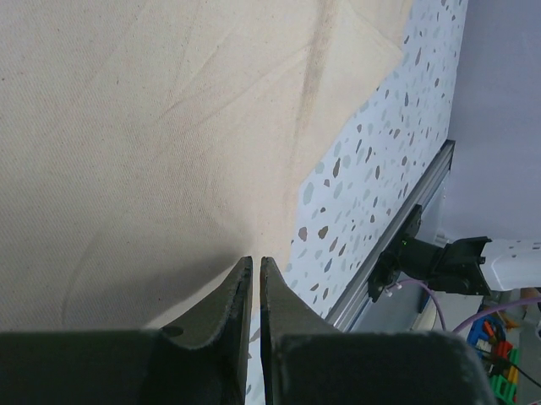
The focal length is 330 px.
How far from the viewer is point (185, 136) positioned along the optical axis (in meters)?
0.17

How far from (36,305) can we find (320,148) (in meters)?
0.23

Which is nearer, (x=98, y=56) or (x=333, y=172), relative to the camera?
(x=98, y=56)

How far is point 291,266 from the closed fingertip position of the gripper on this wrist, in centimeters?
17.3

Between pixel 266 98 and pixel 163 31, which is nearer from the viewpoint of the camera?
pixel 163 31

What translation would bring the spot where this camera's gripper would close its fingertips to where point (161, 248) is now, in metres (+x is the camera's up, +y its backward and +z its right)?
(0.002, -0.021, -0.051)

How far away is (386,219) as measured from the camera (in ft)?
1.68

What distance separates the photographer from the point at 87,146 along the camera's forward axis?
0.13 m

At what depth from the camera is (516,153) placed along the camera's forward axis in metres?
0.63

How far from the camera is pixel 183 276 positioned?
0.610 ft

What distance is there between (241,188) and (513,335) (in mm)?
2771

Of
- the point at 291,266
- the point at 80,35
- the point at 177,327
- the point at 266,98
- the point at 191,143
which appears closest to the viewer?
the point at 177,327

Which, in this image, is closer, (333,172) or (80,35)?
(80,35)

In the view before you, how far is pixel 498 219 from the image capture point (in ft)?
2.44

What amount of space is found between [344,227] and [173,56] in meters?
0.29

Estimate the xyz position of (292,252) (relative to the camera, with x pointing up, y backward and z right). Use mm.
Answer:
(-45, -310, 16)

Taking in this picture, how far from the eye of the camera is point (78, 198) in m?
0.13

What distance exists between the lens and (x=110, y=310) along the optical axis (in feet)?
0.51

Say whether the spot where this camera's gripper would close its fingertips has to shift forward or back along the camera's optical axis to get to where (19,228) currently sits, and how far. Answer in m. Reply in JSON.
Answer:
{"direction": "back", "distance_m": 0.030}

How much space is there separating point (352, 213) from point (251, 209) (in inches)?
8.07

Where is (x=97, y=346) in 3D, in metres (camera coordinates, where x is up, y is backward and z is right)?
(-0.014, -0.033, -0.018)

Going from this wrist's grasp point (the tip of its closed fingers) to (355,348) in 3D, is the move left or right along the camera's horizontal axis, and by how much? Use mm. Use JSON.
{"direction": "right", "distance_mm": 16}

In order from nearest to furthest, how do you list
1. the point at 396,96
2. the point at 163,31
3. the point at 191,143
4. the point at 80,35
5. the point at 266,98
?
the point at 80,35
the point at 163,31
the point at 191,143
the point at 266,98
the point at 396,96

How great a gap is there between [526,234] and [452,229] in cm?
15.5

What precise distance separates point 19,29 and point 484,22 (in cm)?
64.8

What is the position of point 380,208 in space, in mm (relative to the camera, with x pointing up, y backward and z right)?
(-5, -474, 151)

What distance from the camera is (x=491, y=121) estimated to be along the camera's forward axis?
62.3 cm
